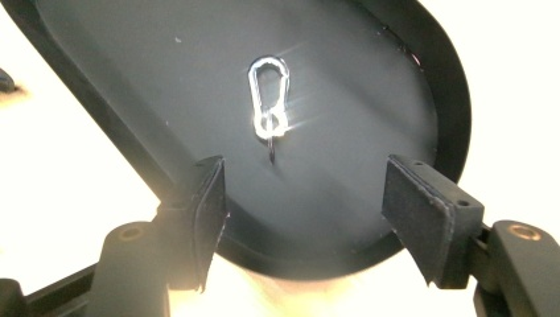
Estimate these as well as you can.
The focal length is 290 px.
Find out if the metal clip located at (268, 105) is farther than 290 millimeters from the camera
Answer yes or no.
No
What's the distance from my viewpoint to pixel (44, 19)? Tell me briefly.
The scene depth at pixel (44, 19) is 179 millimeters.
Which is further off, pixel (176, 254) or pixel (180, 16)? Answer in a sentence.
From the camera's viewpoint, the farther of pixel (176, 254) and pixel (180, 16) is pixel (180, 16).
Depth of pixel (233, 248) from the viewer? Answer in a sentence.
The distance between the camera and pixel (233, 248) comes out to 146 millimeters.
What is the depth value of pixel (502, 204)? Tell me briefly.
Measured from the camera, pixel (502, 204) is 153 millimeters away.
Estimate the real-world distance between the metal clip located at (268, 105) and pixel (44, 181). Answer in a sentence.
The distance separating the metal clip located at (268, 105) and pixel (44, 181) is roughly 138 millimeters.
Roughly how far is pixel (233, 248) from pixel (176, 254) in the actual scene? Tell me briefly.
From pixel (233, 248) to pixel (176, 254) it is 79 millimeters.
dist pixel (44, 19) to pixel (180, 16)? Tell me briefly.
The estimated distance from pixel (180, 16) to pixel (44, 19) is 88 millimeters.
